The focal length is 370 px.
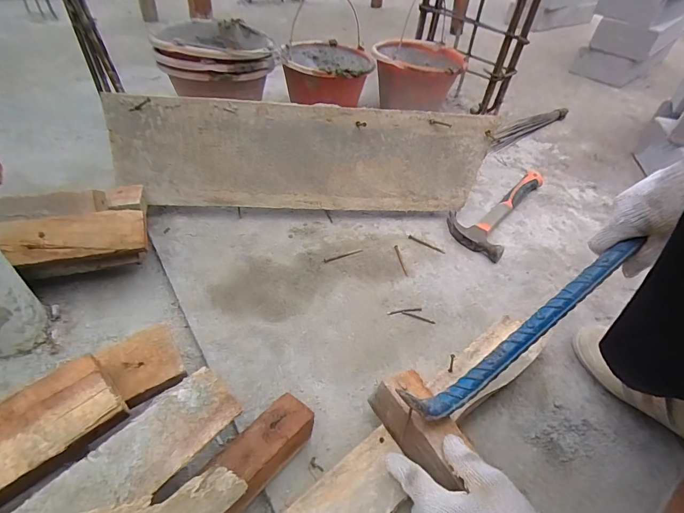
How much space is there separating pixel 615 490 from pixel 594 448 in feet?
0.142

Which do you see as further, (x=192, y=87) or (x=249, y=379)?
(x=192, y=87)

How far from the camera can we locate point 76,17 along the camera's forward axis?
532 mm

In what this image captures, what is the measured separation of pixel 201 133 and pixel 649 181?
2.031 feet

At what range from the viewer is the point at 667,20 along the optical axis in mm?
1192

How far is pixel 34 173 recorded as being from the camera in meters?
0.749

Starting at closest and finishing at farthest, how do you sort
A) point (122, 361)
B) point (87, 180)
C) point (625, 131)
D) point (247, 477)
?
point (247, 477), point (122, 361), point (87, 180), point (625, 131)

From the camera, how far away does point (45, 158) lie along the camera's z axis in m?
0.790

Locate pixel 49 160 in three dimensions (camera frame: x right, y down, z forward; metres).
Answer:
(-0.622, -0.204, 0.786)

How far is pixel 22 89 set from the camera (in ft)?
3.480

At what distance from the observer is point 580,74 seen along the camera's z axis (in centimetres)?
135.8

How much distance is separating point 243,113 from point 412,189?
0.322 metres

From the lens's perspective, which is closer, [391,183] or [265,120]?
[265,120]

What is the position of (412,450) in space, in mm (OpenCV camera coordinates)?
(68, 189, 361)

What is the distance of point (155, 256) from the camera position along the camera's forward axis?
604mm

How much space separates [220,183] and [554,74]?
1.335 m

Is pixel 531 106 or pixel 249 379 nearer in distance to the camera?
pixel 249 379

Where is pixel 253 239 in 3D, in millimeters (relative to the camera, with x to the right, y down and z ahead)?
(-153, -29, 639)

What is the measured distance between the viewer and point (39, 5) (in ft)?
5.071

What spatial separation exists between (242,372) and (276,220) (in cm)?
30.7

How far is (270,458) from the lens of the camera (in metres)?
0.332

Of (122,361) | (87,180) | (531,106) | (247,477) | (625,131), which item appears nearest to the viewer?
(247,477)

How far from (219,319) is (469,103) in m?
0.983
